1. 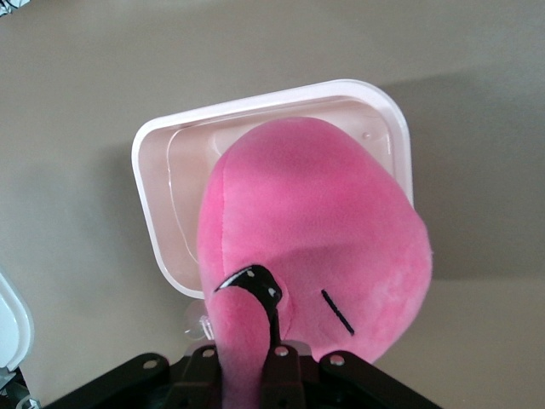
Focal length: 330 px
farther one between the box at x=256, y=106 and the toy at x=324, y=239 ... The box.
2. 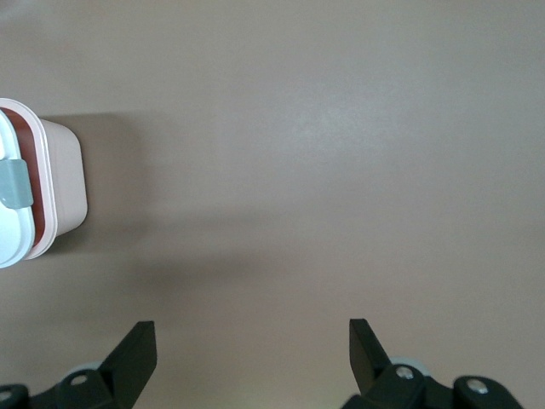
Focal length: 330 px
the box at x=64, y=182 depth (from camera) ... 51 centimeters.
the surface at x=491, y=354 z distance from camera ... 65 centimeters.
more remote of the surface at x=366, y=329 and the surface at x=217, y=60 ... The surface at x=217, y=60.
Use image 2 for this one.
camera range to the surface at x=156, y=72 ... 59 centimeters.
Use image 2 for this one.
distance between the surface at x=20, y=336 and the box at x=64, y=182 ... 38 centimeters.
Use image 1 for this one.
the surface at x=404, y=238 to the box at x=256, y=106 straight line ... 19 centimeters.
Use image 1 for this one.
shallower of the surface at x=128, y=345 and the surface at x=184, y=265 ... The surface at x=184, y=265.
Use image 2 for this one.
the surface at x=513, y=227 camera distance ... 61 centimeters.
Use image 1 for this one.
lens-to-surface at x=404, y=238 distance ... 19 centimeters.
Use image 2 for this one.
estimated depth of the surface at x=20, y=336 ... 66 centimeters.
